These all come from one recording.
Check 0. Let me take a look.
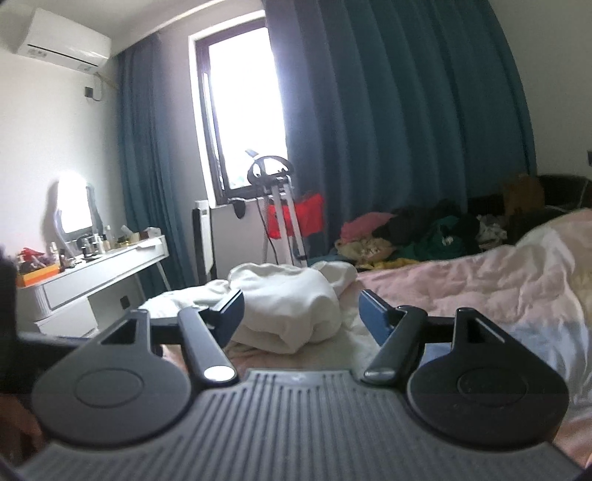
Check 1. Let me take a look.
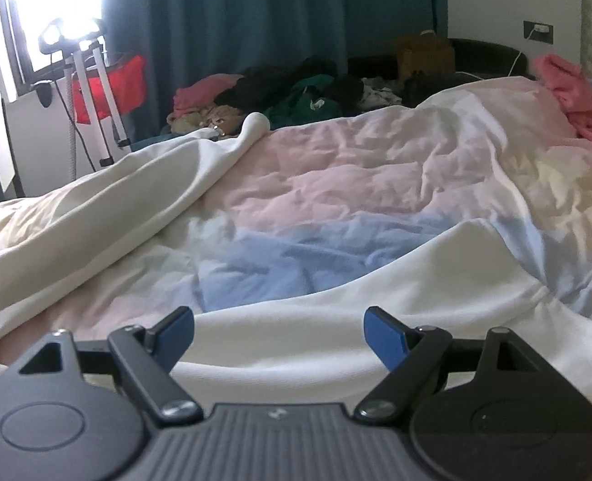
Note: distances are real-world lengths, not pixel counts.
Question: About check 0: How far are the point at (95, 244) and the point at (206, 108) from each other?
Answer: 1.18 m

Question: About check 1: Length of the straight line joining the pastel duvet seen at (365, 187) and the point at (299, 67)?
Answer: 1.15 m

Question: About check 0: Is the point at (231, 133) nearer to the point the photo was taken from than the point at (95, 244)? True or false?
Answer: false

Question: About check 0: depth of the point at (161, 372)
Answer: 0.05 m

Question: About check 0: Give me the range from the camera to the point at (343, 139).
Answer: 1.56 m

